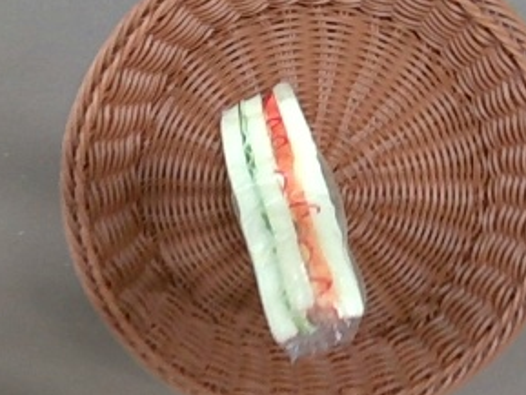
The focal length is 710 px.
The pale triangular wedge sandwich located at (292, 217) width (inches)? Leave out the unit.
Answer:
2.1
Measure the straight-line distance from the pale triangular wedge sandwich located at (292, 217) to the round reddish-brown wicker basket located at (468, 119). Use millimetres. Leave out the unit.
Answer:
143
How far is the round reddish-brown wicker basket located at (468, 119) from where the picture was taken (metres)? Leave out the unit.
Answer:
0.432
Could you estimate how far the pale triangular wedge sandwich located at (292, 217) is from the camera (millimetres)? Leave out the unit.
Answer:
370
